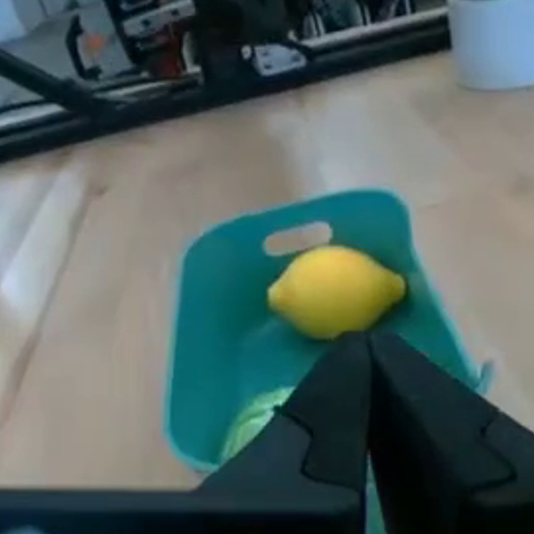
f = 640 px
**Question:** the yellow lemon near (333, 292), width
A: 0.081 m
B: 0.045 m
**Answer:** B

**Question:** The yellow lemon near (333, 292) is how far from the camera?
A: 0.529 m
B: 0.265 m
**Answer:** B

